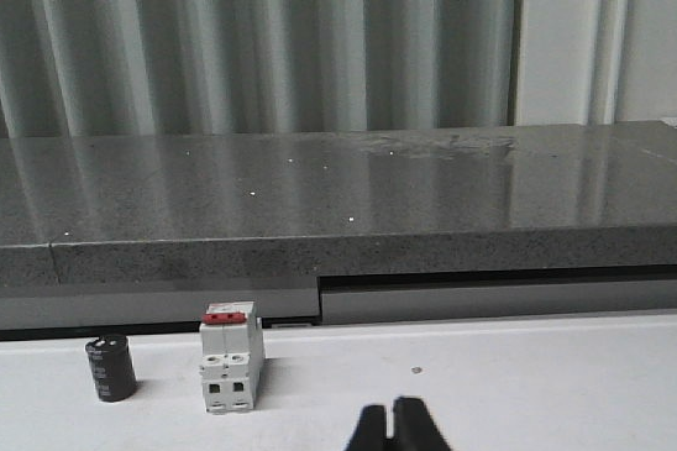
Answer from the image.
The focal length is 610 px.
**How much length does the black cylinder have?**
approx. 50 mm

